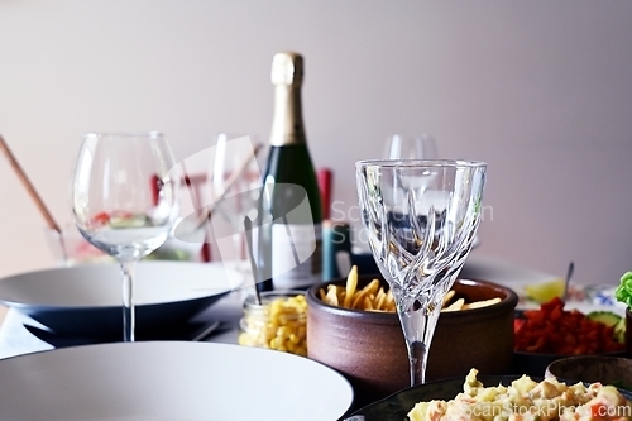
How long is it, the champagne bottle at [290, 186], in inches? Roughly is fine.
12 inches or so.
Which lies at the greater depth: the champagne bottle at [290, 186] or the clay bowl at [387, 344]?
Farther: the champagne bottle
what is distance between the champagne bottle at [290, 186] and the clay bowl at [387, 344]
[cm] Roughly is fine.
approx 75 centimetres
